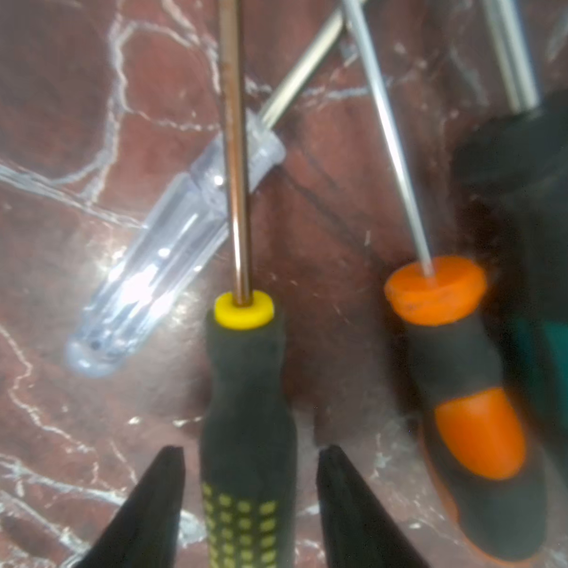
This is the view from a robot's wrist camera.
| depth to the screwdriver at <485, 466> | 7.3 centimetres |
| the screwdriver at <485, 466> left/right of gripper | right |
